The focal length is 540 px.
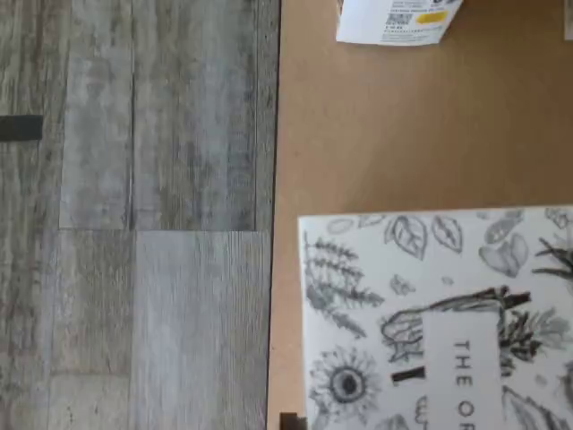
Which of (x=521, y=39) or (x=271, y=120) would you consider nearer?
(x=521, y=39)

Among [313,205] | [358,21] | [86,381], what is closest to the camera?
[358,21]

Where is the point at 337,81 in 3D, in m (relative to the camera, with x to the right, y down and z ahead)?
(0.025, -0.081, 0.303)

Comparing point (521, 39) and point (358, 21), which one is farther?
point (521, 39)

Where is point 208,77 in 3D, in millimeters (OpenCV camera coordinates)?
(-61, -104, 383)

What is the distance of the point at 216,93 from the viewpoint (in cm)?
38.2

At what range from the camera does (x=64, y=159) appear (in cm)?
37.8

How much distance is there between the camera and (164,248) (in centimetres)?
37.1

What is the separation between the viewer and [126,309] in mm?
367

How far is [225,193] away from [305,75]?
10.9 cm

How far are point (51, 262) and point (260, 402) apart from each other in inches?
6.70

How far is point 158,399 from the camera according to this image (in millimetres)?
360

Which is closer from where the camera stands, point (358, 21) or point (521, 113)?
point (358, 21)

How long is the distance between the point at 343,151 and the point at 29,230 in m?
0.226

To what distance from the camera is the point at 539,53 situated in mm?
302

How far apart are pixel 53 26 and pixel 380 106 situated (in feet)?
0.816

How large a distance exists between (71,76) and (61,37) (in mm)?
30

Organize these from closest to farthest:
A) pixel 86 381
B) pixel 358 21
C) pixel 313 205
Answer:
pixel 358 21 < pixel 313 205 < pixel 86 381

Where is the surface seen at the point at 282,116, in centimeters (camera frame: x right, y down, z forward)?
(-0.7, -6.1, 30.4)

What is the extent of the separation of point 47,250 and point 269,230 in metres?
0.153

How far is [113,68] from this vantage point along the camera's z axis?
15.14 inches

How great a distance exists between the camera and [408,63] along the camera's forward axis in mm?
303

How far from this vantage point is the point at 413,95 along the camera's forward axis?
30.1 cm
